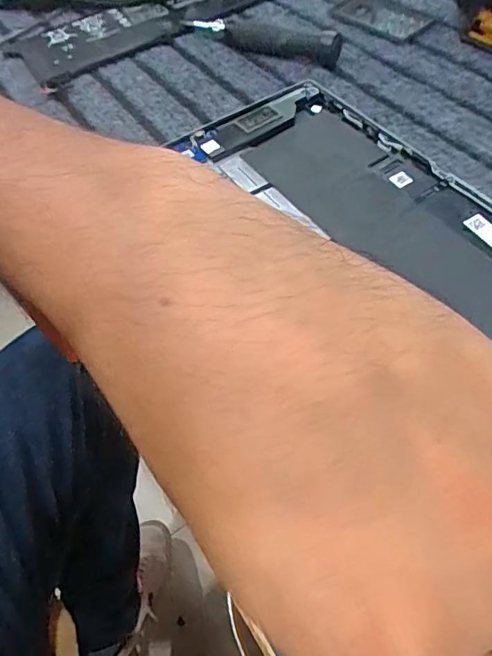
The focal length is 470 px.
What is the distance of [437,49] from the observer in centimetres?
35.7

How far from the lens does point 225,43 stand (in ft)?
1.286

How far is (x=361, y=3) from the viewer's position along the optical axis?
1.341 ft

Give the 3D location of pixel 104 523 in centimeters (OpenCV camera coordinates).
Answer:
(-16.0, 22.0, 53.0)

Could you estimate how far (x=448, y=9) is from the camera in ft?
1.273

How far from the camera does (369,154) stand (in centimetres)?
28.5

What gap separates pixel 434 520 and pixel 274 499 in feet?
0.081

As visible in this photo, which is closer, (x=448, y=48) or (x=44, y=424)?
(x=448, y=48)

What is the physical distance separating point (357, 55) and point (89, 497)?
48.5cm

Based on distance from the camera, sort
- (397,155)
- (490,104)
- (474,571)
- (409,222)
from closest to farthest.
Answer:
(474,571) < (409,222) < (397,155) < (490,104)

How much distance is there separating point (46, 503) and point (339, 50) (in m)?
0.472

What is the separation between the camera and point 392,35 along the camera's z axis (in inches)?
14.94

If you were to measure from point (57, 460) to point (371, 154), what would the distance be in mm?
392

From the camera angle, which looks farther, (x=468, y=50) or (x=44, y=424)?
(x=44, y=424)

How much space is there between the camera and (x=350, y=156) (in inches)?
11.21

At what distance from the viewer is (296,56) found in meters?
0.361

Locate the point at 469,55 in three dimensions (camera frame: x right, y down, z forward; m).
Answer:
(0.166, -0.202, 0.350)

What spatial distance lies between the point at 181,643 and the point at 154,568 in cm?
17.3

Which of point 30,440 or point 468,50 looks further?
point 30,440

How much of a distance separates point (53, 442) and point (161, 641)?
57.0cm

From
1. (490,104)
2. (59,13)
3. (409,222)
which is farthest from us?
(59,13)

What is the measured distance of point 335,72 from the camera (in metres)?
0.354

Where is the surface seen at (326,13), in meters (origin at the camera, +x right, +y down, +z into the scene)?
(0.069, -0.269, 0.402)
